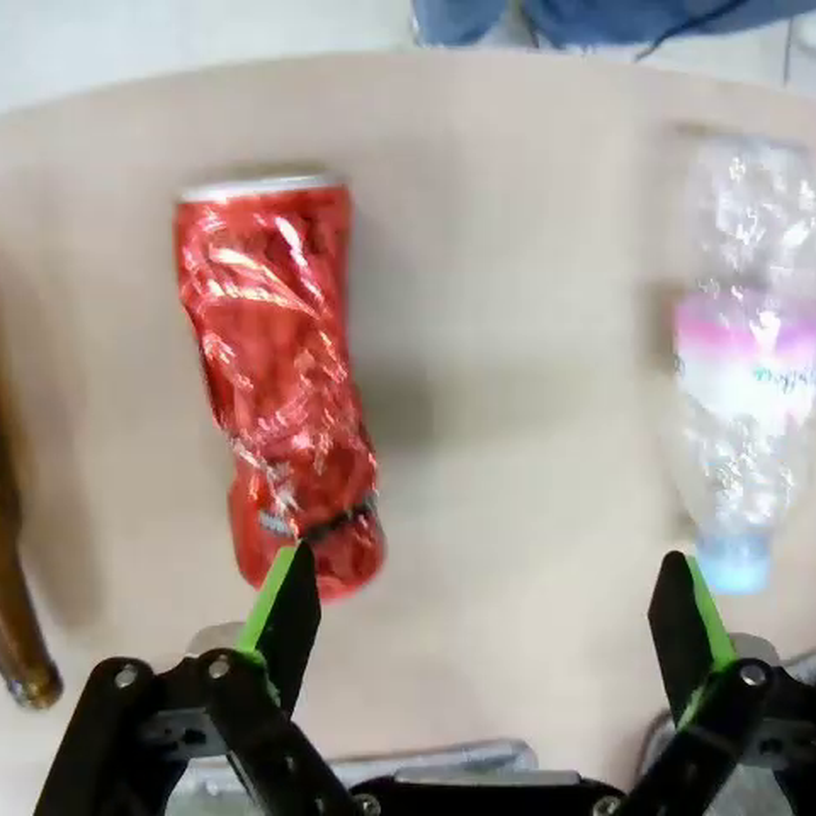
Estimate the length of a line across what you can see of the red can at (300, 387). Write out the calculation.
Real size ≈ 3.9 cm
Edge pixels: (210, 396), (352, 382)
Size in pixels = √((352 − 210)² + (396 − 382)²) = 143 px
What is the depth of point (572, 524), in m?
0.246
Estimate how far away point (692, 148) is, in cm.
19.7
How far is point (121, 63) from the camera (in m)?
0.765
